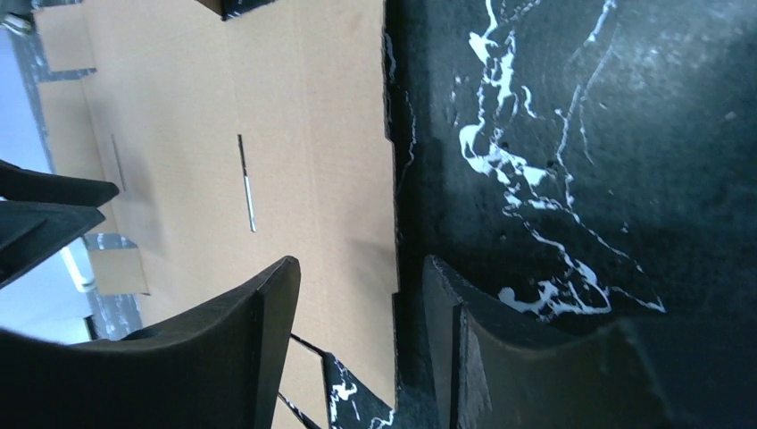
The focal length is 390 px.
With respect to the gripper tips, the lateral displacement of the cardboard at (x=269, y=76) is 4.6 centimeters to the left.
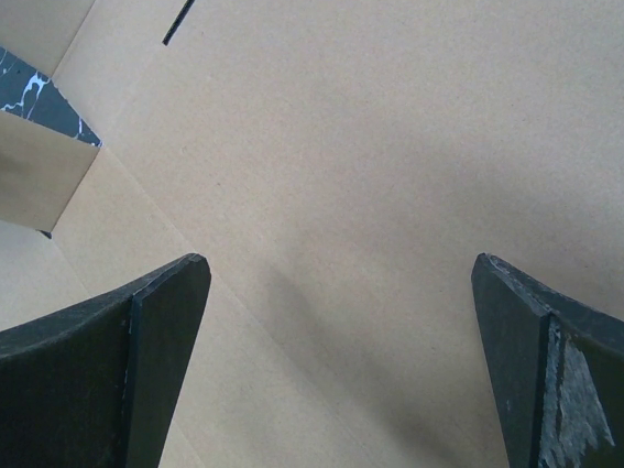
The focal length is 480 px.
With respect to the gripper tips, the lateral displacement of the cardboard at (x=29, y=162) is 15.5 centimeters to the left.
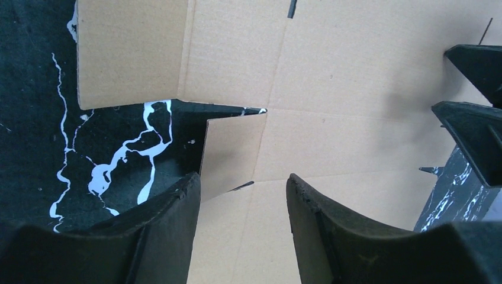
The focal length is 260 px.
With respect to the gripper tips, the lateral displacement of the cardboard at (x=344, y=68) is 7.9 centimeters to the right.
